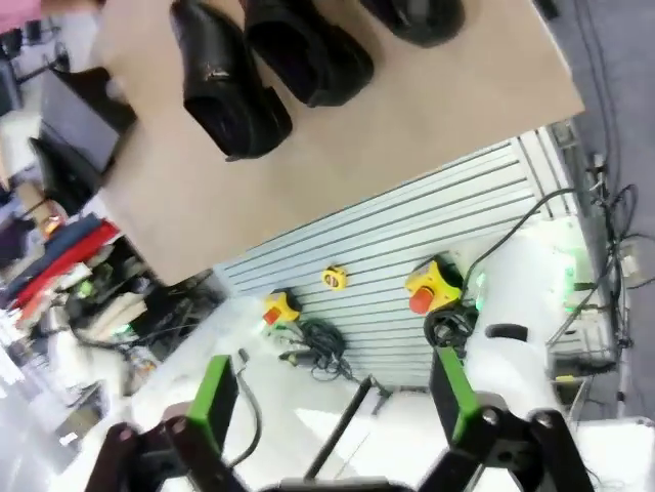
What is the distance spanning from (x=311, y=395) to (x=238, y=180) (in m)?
0.983

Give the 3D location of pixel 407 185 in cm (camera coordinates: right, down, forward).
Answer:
(14.0, -12.1, 63.6)

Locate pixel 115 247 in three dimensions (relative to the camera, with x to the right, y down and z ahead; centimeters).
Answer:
(-118.5, -3.6, 184.0)

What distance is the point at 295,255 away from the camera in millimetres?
926

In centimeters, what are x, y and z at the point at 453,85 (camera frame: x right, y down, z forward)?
(13.6, -18.1, 35.7)

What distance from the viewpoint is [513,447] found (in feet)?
0.291

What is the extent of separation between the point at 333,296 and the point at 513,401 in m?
0.625

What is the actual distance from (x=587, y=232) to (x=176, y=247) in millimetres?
930

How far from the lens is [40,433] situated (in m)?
4.091

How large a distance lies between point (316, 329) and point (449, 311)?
0.446 meters

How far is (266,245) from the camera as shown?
96.5cm

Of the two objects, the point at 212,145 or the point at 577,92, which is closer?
the point at 577,92

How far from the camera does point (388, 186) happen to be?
1.600 ft

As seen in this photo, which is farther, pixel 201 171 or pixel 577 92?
pixel 201 171

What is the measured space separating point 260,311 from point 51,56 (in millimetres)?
3097

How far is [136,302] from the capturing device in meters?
1.851

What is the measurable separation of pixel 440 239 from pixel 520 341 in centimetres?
28.1

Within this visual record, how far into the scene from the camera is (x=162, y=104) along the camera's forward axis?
618mm

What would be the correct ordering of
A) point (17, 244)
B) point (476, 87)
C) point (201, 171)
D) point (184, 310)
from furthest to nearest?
1. point (184, 310)
2. point (17, 244)
3. point (201, 171)
4. point (476, 87)

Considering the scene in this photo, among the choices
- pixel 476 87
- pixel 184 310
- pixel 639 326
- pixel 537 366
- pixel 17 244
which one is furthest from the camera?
pixel 184 310

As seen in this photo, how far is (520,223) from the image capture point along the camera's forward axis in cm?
53.4

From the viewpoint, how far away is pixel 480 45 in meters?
0.315
